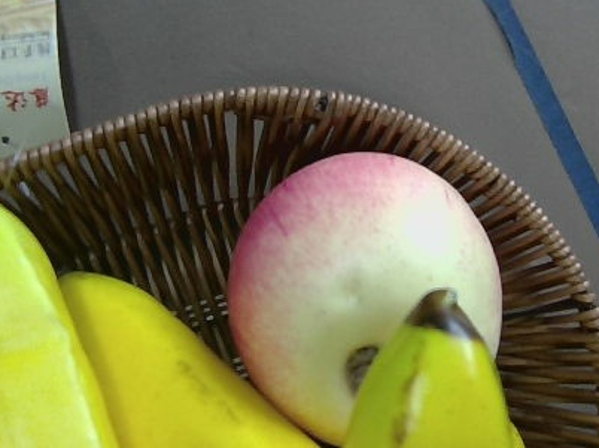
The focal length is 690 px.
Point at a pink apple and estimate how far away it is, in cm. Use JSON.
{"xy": [362, 232], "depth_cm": 17.6}
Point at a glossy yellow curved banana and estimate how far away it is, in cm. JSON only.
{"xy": [17, 410], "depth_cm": 15.0}
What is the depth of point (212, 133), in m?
0.22
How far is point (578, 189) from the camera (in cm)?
27.1
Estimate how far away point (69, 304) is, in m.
0.19
